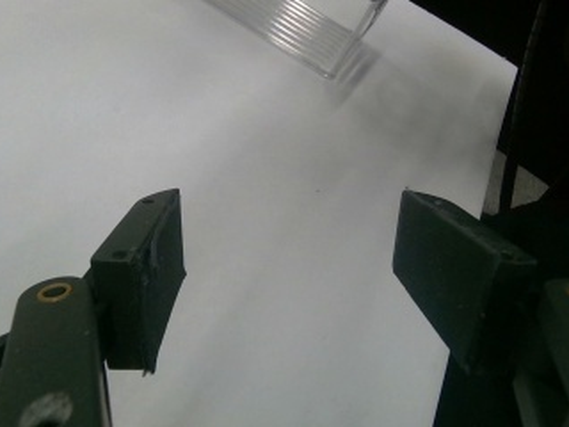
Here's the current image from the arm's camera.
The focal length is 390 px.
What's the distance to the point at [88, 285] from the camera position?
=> ~2.8 in.
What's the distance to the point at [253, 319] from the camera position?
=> ~7.7 in.
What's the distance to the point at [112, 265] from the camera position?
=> ~2.7 in.
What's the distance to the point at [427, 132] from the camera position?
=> ~13.7 in.
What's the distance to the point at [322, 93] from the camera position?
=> ~12.7 in.
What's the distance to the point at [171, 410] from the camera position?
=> ~6.3 in.
